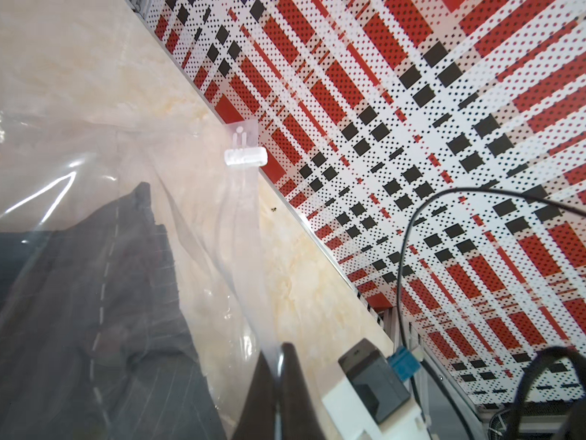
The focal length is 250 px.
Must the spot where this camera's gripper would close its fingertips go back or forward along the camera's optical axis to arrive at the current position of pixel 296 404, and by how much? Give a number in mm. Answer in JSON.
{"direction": "back", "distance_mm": 29}

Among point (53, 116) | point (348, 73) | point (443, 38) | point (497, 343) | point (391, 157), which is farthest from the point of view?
point (497, 343)

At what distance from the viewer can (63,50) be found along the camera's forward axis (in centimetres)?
24.5

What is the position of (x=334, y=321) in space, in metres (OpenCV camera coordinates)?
(0.058, 0.135, 0.356)

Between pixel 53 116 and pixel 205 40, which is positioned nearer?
pixel 53 116

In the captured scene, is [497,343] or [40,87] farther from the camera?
[497,343]

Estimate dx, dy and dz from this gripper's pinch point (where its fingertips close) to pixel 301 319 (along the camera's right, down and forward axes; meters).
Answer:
(0.017, 0.068, 0.219)

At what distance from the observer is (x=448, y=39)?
316 millimetres

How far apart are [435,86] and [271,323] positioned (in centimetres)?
35.3

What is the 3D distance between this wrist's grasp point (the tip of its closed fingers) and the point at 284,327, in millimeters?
205

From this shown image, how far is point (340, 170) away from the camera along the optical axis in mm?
432

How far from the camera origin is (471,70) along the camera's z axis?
321mm

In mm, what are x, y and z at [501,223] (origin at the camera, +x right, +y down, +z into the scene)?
(301, 5, 381)

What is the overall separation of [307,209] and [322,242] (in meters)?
0.073

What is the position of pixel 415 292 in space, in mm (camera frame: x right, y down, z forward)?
(226, 127, 480)

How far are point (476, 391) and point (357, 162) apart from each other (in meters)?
0.493

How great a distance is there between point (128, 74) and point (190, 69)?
184 mm

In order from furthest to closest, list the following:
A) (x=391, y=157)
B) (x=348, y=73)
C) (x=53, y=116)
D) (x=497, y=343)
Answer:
(x=497, y=343) → (x=391, y=157) → (x=348, y=73) → (x=53, y=116)

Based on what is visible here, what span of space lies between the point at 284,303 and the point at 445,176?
0.291 meters

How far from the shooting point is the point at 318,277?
37.7cm

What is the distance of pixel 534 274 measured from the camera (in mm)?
394

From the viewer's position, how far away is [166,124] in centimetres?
29.9

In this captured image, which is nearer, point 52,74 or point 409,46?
point 52,74

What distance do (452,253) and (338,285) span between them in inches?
7.62

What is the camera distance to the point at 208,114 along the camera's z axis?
1.213 feet

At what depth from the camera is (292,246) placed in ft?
1.209

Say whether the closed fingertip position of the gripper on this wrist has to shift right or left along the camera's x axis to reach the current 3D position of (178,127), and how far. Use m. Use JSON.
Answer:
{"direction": "left", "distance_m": 0.144}
